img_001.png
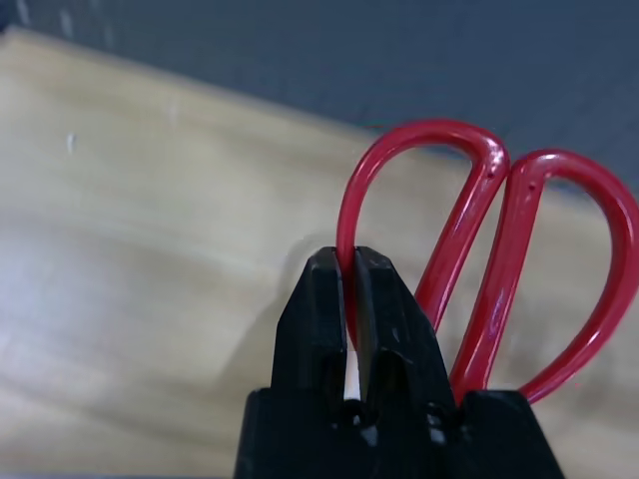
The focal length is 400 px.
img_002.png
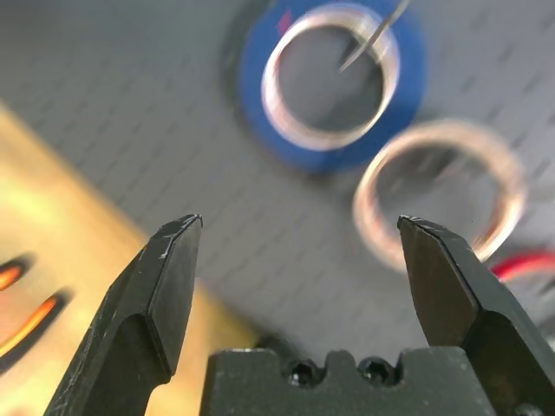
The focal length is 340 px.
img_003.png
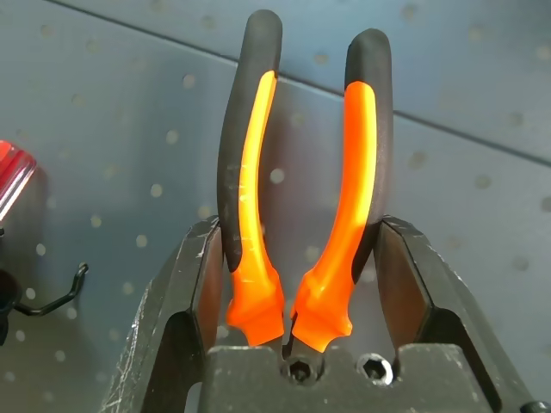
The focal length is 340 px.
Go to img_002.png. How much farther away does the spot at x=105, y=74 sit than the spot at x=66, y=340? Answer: 4.7 centimetres
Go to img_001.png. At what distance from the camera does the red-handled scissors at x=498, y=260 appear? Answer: 10.8 centimetres
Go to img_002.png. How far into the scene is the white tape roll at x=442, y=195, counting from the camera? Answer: 23.5 centimetres
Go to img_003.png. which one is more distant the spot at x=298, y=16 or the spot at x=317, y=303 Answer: The spot at x=298, y=16
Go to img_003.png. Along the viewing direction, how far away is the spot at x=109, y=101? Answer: 15.2 centimetres
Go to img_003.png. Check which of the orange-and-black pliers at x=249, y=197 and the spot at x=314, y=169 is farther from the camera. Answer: The spot at x=314, y=169
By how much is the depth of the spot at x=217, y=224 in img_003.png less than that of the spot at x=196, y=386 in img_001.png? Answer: 3.6 centimetres
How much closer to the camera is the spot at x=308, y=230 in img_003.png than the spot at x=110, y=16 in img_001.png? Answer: 4.8 centimetres
